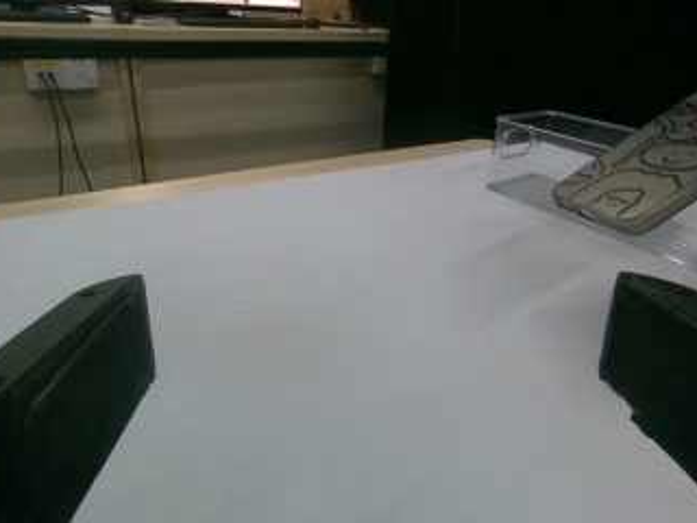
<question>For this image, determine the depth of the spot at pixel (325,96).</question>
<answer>Approximately 1.750 m</answer>
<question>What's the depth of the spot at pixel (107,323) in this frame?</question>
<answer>Approximately 0.074 m</answer>
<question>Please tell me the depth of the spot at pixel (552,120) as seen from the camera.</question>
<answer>Approximately 0.507 m</answer>
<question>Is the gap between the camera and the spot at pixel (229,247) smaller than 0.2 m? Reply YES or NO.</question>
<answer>NO</answer>
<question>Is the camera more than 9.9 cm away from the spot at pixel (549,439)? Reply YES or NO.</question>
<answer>YES</answer>
